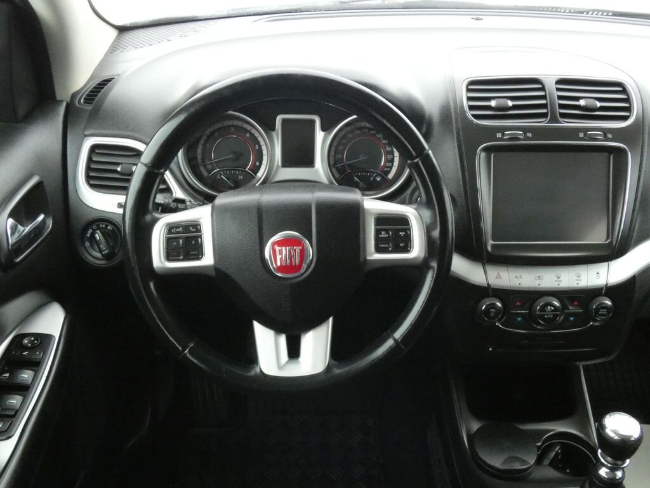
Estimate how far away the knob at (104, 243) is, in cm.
94.2
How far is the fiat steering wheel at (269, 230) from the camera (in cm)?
78.5
